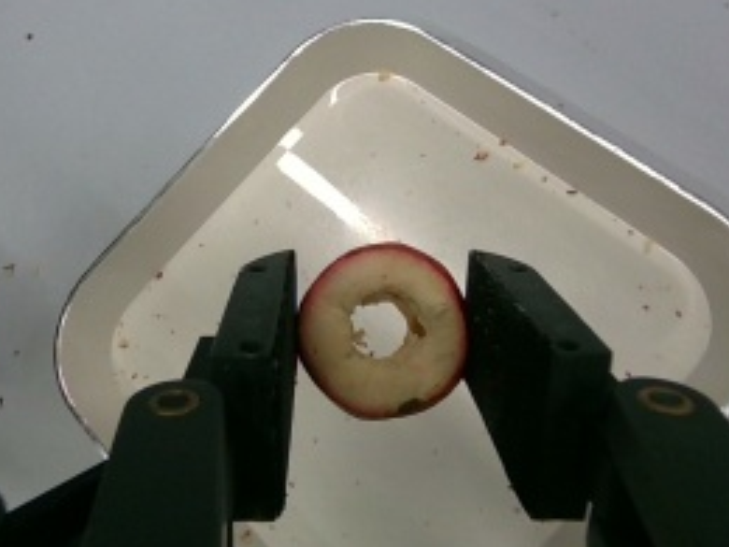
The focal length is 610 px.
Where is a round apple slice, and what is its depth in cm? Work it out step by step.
Location: (391, 385)
Edge pixels: (369, 244), (394, 417)
Size in pixels = √((394 − 369)² + (417 − 244)²) = 175 px
Actual size ≈ 2.3 cm
Distance = focal length × actual size / size in pixels = 610 × 2.3 / 175 = 8.0 cm
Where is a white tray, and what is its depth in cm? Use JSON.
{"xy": [385, 144], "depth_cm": 19.0}
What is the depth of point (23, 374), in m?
0.202
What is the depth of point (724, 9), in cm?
17.8
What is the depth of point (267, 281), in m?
0.091
